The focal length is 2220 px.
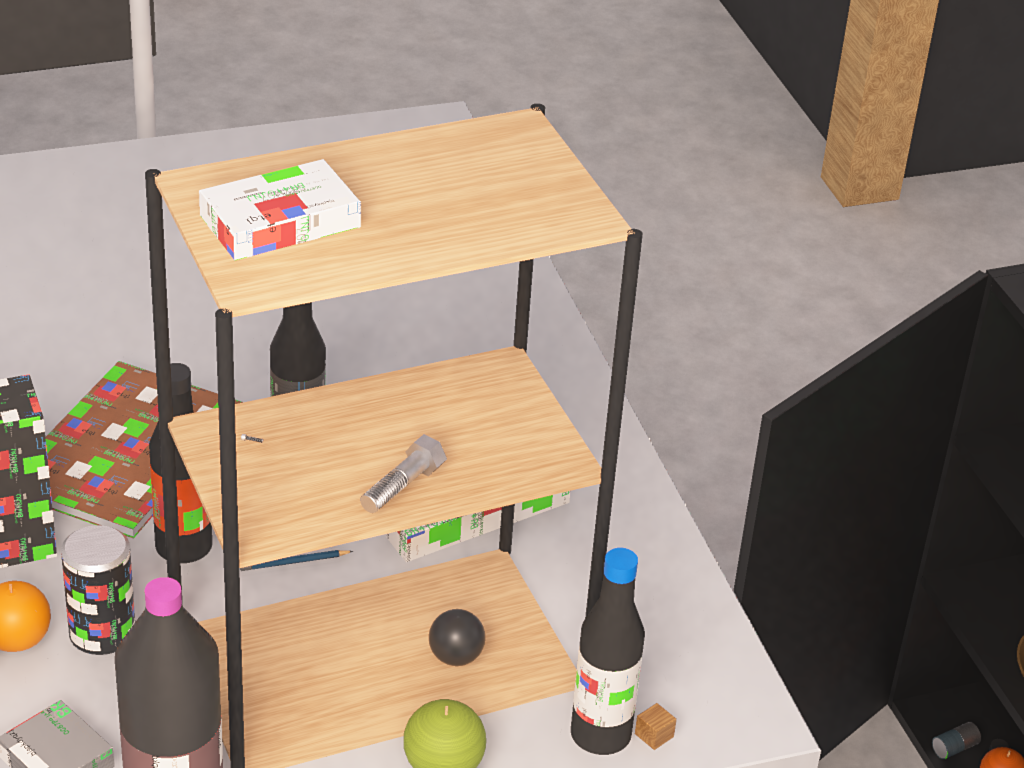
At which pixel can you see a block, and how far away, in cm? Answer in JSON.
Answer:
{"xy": [655, 726], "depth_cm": 213.7}

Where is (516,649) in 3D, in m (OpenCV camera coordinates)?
(0.005, 0.267, 2.237)

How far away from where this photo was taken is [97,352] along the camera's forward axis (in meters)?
2.581

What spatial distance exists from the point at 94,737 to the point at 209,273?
1.759 ft

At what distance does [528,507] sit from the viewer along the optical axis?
238.9cm

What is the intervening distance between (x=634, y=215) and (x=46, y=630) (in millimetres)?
2153

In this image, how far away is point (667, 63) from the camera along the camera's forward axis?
15.081 ft

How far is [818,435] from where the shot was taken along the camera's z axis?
259.4 cm

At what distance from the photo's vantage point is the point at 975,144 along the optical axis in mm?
4305

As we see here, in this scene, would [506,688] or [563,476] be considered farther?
[506,688]

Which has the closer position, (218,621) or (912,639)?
(218,621)

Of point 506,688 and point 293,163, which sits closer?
point 293,163

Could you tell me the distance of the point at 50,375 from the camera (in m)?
2.543

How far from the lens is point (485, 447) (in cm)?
205.8

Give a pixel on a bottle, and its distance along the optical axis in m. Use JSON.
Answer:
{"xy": [168, 686], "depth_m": 1.856}

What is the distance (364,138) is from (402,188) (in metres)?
0.084

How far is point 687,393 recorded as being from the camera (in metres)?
3.748

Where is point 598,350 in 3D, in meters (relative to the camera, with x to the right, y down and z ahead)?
(0.103, -0.040, 2.638)

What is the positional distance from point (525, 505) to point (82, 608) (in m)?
0.494
